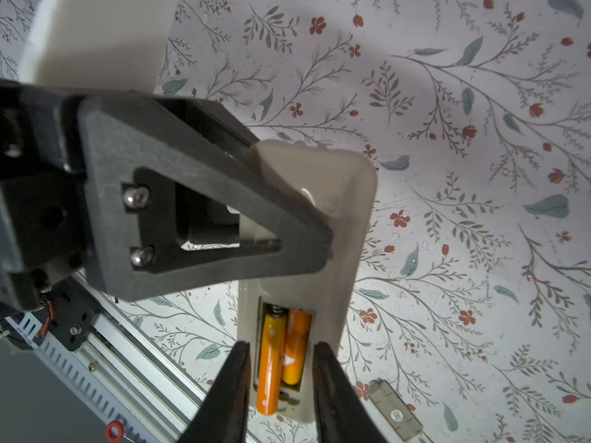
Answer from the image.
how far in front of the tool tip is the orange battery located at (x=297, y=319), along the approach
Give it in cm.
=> 1.2 cm.
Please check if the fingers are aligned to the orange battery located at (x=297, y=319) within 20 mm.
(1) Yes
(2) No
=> (1)
